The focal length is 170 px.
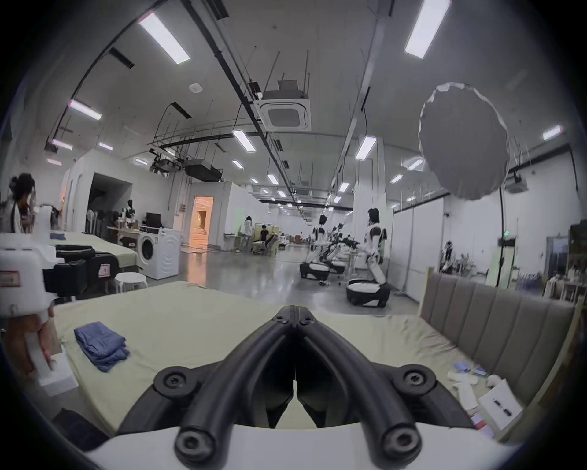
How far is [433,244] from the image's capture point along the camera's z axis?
89.10 inches

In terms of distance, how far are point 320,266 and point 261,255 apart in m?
4.068

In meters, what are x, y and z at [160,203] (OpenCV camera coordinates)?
(-5.986, -1.410, 6.271)

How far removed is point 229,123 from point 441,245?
24.899 feet

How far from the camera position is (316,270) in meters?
4.005

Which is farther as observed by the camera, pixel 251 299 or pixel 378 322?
pixel 251 299

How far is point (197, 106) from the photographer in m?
4.577

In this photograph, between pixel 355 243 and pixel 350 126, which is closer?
pixel 355 243

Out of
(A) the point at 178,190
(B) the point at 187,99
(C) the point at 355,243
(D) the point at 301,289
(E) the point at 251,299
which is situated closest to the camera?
(E) the point at 251,299

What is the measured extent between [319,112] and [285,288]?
5.724 meters

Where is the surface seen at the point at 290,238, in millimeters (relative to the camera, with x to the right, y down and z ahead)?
(-125, 172, 8526)

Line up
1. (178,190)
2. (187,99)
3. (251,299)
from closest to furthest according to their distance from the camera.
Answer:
1. (251,299)
2. (187,99)
3. (178,190)

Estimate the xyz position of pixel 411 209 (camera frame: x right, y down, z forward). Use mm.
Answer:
(2510, -552, 3149)

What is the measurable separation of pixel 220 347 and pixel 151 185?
8153 mm

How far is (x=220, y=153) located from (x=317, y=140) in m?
5.207

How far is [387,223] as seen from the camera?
4300 millimetres

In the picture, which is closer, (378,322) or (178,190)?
(378,322)

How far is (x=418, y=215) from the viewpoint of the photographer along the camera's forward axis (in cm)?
282.8

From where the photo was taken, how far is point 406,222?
3.338 m

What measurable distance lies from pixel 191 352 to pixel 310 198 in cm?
902.0

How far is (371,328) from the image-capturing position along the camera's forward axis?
88.7 centimetres

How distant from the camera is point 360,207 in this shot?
6161 mm

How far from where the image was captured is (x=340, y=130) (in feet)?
19.410
